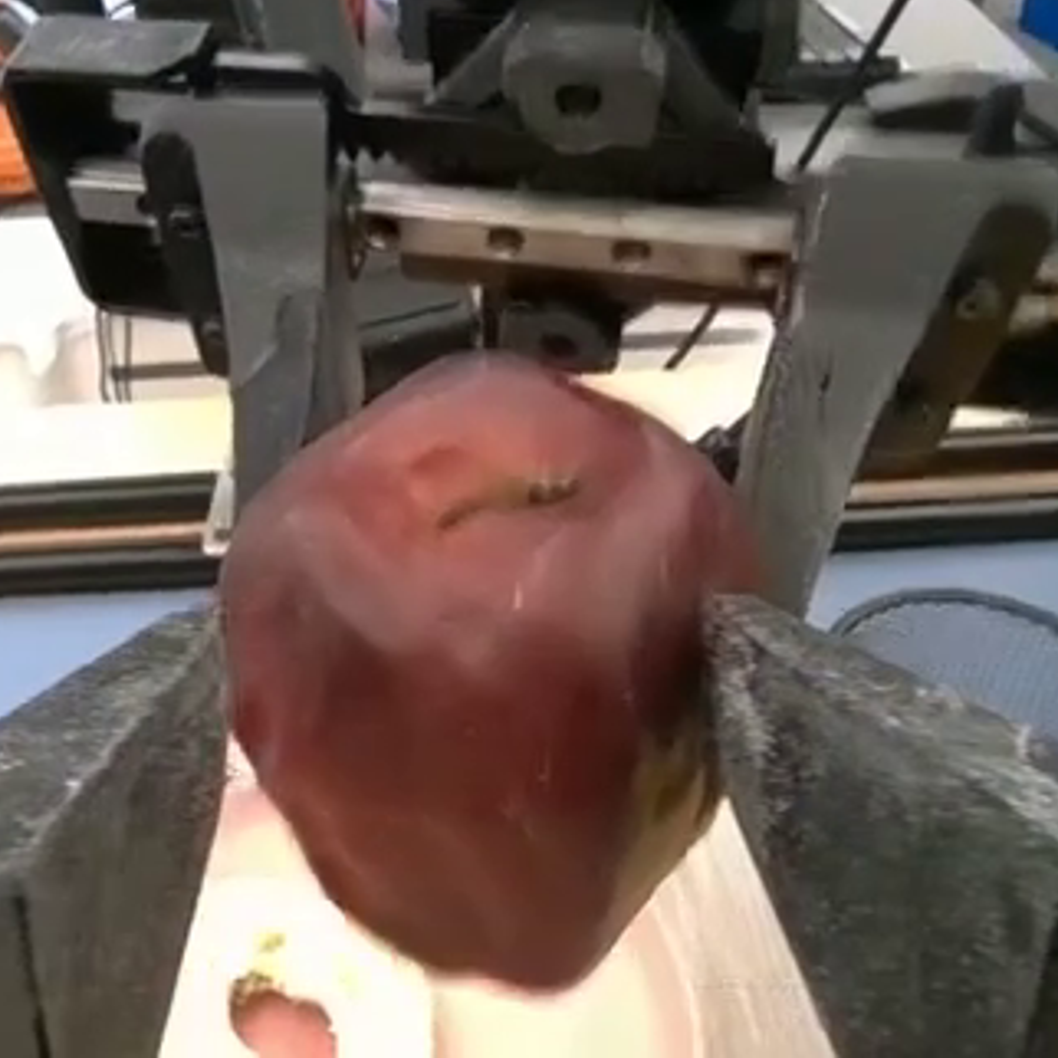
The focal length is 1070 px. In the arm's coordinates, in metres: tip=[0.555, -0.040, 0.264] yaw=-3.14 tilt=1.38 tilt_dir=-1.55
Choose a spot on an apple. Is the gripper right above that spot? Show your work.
Apple: at (484, 550)
Going straight down, the gripper lands at: (478, 660)
Offset right in the image ≈ 0.001 m
Offset up in the image ≈ 0.002 m
Image right, in the arm's axes = (cos(yaw), sin(yaw)) = (cos(-3.14), sin(-3.14)) = (-1.000, -0.002)
Image up, in the arm's axes = (-sin(yaw), cos(yaw)) = (0.002, -1.000)
Move = offset right × image right + offset up × image up = 0.001 × (-1.000, -0.002) + 0.002 × (0.002, -1.000) = (-0.001, -0.002) m
Goal = tip + move = (0.555, -0.040) + (-0.001, -0.002) = (0.554, -0.042) m
Distance to move = √((-0.001)² + (-0.002)²) = 0.002 m
Lined up (within 0.02 m)? 0.002 < 0.02, so yes
